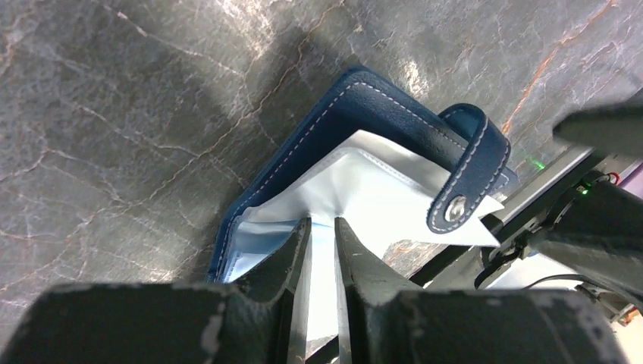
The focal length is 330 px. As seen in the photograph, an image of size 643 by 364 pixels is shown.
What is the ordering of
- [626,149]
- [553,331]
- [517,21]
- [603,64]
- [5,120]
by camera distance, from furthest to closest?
[603,64], [517,21], [626,149], [5,120], [553,331]

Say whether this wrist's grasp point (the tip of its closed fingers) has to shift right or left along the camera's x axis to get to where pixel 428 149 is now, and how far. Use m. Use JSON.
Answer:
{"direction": "right", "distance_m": 0.037}

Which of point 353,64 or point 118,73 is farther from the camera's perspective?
point 353,64

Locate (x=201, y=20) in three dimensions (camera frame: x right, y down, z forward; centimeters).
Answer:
(-3.4, -4.4, 8.8)

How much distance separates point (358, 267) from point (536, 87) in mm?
167

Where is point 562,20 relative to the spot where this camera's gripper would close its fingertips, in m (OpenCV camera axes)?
(0.119, -0.100, 0.013)

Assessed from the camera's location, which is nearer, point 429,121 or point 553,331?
point 553,331

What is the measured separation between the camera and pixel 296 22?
0.328 feet

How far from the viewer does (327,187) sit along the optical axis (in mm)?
114

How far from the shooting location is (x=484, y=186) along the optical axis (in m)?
0.108

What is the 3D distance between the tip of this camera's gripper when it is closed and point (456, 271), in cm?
19.7

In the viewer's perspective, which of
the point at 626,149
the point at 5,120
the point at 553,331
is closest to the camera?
the point at 553,331

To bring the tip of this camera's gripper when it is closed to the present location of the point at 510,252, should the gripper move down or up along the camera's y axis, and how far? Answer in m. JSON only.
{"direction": "down", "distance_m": 0.047}

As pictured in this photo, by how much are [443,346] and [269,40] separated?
0.095 meters

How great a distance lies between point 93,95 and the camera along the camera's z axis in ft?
0.281

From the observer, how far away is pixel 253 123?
0.371 feet

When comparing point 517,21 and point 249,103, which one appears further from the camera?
point 517,21

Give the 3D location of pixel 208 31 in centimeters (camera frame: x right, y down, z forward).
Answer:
(-3.3, -4.2, 9.0)

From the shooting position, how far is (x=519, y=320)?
0.102 feet

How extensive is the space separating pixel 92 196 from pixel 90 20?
0.169 feet

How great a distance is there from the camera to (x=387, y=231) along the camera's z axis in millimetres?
153

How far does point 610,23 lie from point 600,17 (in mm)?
15

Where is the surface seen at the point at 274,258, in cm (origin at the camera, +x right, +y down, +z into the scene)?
(-1.5, 2.2, 9.4)

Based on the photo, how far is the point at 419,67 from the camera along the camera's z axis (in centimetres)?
13.5

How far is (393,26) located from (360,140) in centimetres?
5.0

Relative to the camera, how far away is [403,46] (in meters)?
0.125

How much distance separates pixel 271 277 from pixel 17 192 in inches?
2.98
